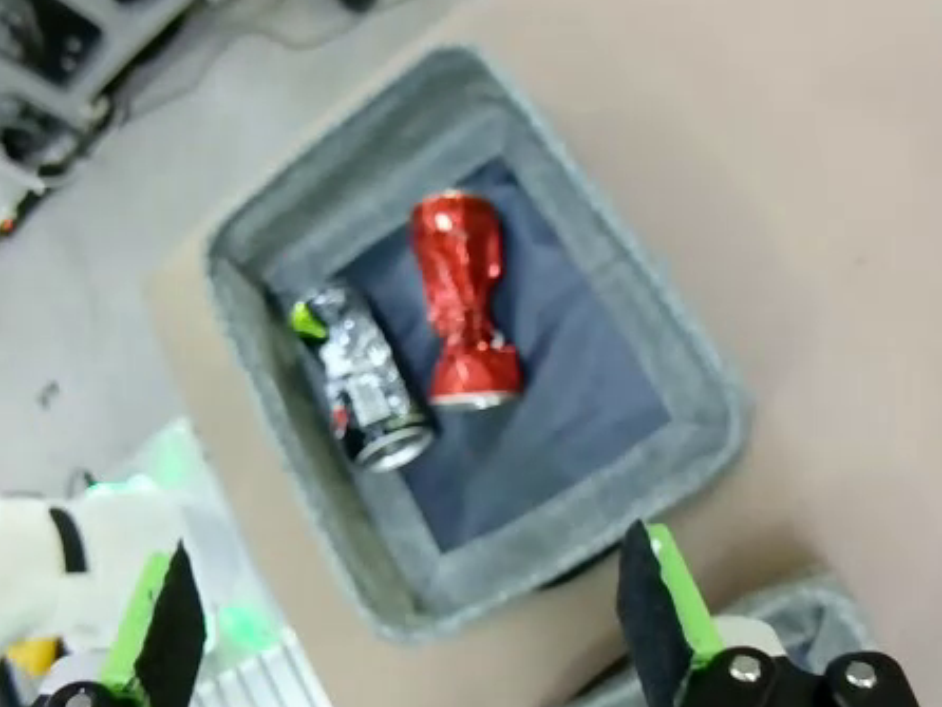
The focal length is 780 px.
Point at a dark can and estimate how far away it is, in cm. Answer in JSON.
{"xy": [381, 427], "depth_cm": 45.6}
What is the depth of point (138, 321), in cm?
166.0
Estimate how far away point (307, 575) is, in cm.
47.4
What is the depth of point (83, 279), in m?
1.747
